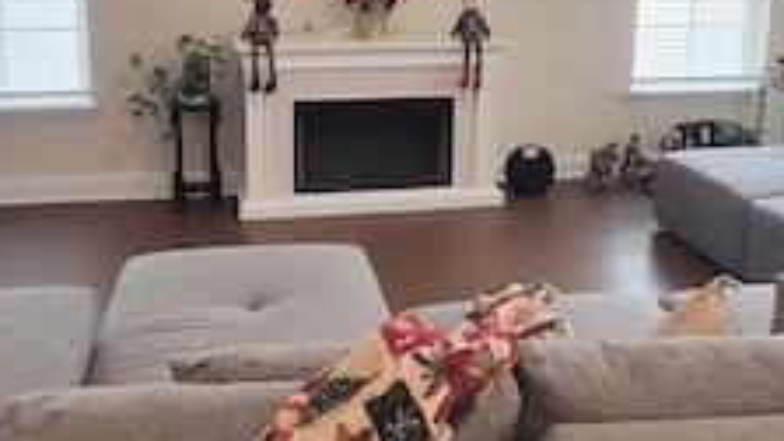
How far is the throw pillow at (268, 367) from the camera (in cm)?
158.6
